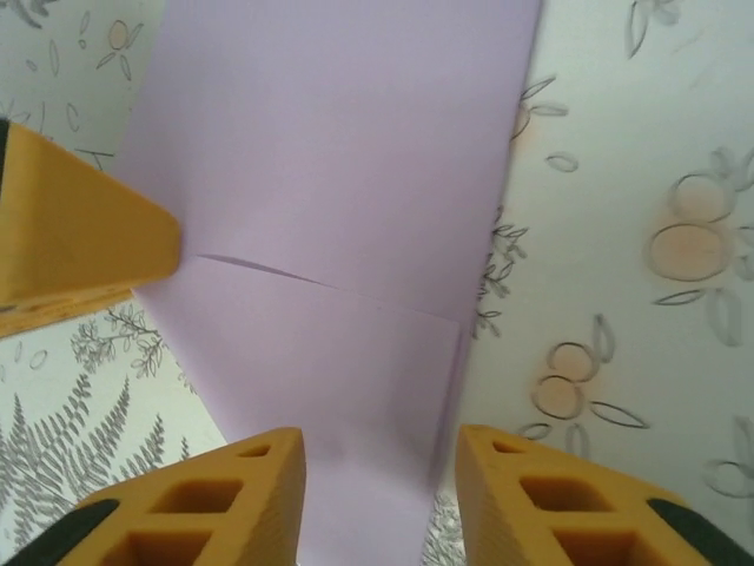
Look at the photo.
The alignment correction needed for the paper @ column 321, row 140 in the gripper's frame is 1.5 cm left and 5.2 cm up.
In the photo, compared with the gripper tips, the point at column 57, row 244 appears higher.
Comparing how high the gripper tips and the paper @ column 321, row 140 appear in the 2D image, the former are lower.
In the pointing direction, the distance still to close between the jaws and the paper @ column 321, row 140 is 5.3 cm.
